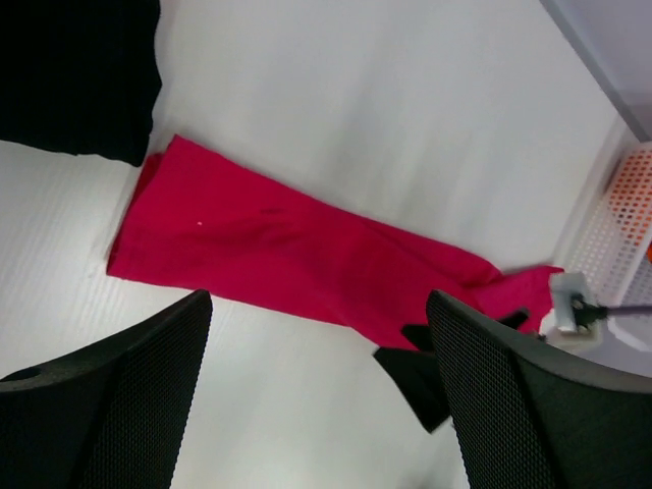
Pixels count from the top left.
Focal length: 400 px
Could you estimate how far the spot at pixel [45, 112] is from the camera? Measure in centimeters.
24.1
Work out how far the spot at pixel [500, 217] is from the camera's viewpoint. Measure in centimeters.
56.7
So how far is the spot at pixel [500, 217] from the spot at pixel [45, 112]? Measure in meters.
0.532
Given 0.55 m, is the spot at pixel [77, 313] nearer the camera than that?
Yes
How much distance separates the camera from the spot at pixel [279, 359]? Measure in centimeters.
44.4
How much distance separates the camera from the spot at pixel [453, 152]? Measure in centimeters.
49.0
